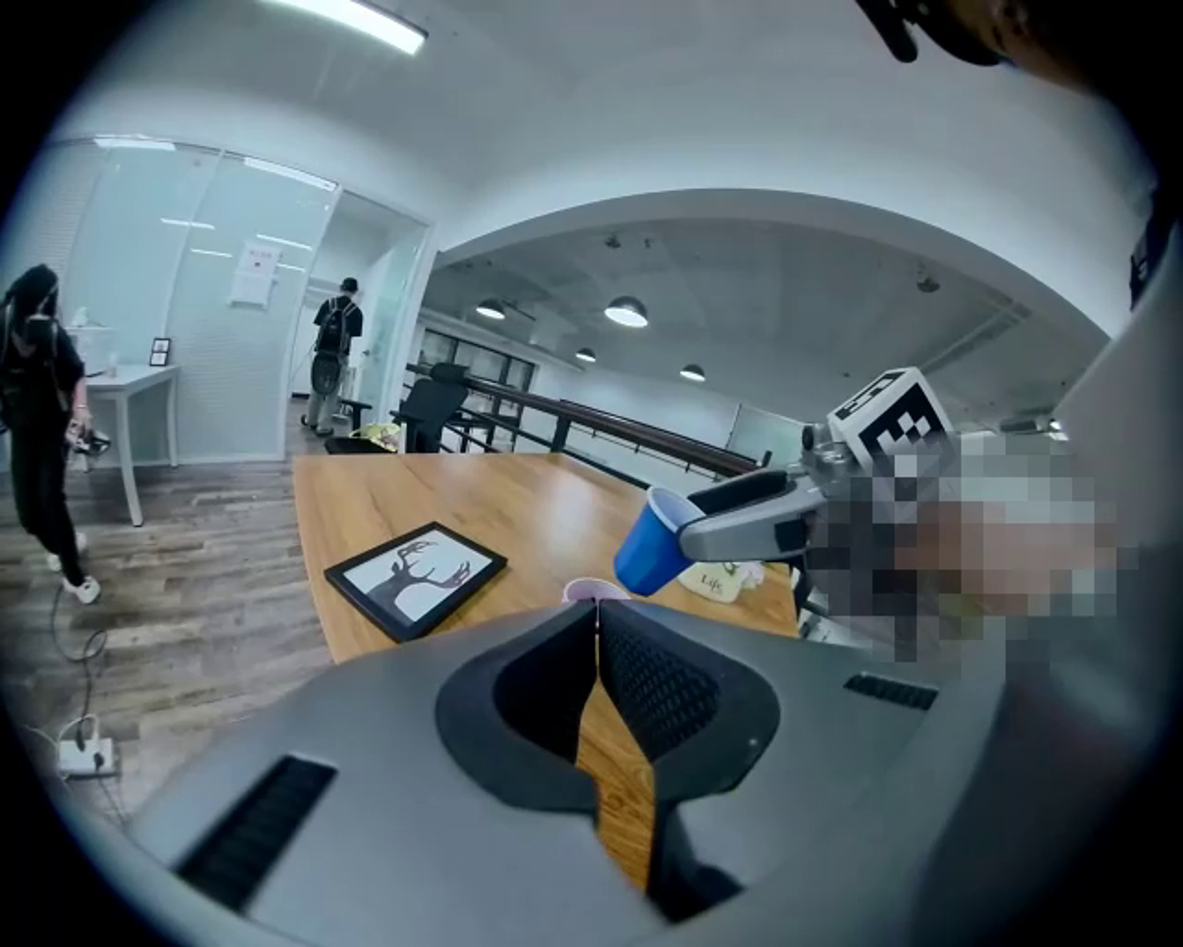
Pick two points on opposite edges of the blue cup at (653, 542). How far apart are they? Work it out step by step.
Actual size ≈ 4.8 cm
Edge pixels: (631, 532), (690, 560)
Size in the image = √((690 - 631)² + (560 - 532)²) = 65 px
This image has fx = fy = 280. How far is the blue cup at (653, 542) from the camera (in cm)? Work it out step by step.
Distance from the camera = focal length × actual size / size in the image = 280 × 4.8 / 65 = 20.7 cm
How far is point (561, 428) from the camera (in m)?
1.458
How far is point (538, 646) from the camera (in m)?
0.073
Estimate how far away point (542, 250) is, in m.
3.656
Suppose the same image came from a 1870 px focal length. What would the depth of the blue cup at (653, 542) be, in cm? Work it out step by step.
Distance from the camera = focal length × actual size / size in the image = 1870 × 4.8 / 65 = 138.1 cm
